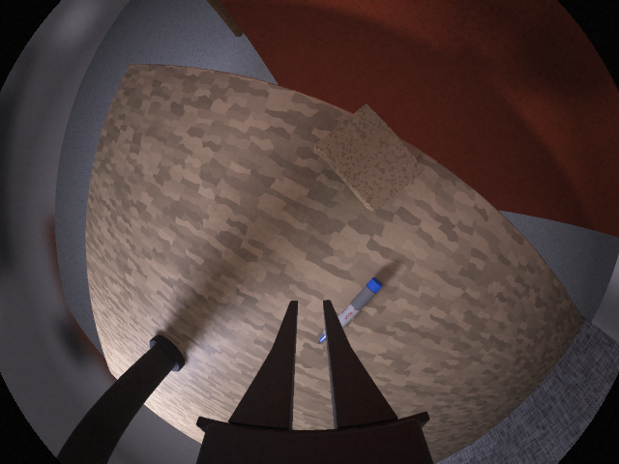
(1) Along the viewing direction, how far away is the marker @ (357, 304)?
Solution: The camera is 23.3 centimeters from the marker @ (357, 304).
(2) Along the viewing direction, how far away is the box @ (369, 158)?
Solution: The camera is 16.3 centimeters from the box @ (369, 158).
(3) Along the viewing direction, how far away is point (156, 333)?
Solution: The camera is 32.8 centimeters from point (156, 333).
